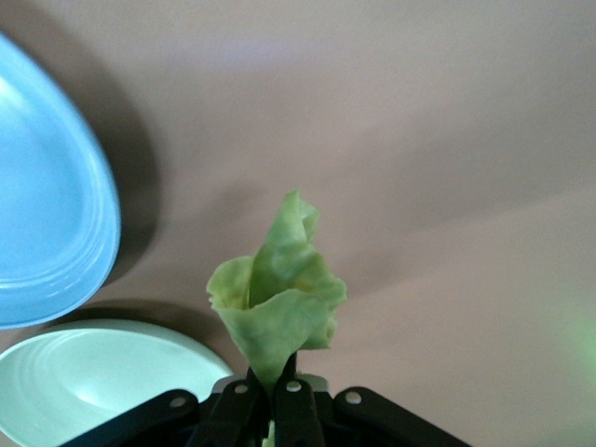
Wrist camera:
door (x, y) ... door not visible
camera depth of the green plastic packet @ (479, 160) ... green plastic packet not visible
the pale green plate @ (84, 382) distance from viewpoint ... 11.4 inches
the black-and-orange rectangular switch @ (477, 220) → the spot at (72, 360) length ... black-and-orange rectangular switch not visible
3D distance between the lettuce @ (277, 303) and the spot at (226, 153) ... 4.3 inches
